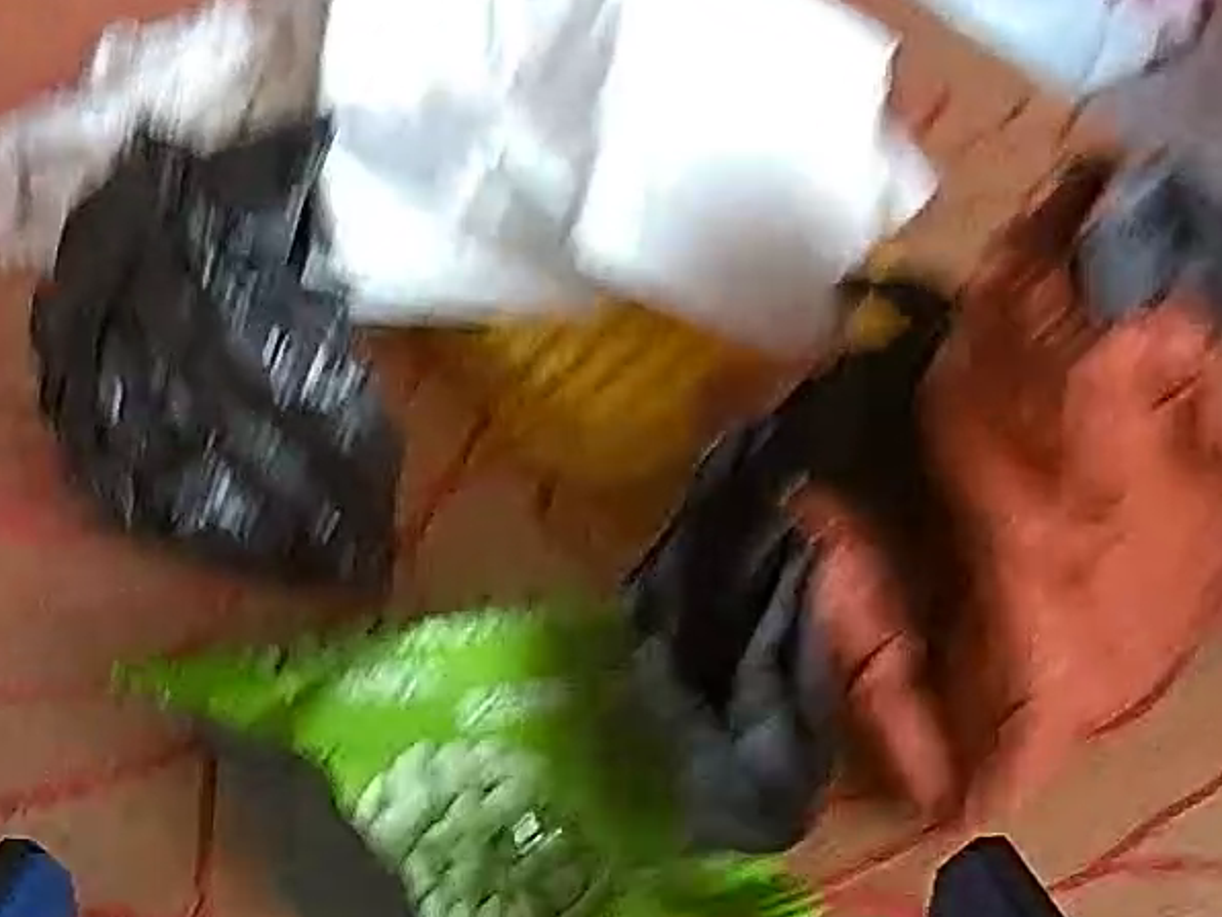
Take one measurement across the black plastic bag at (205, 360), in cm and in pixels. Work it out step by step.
Real size: about 5.7 cm
Edge pixels: (153, 123), (255, 580)
Size in the image = sqrt((255 - 153)^2 + (580 - 123)^2) = 468 px
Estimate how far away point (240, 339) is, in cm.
13.6
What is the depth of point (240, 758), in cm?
14.9
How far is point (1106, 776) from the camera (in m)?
0.15
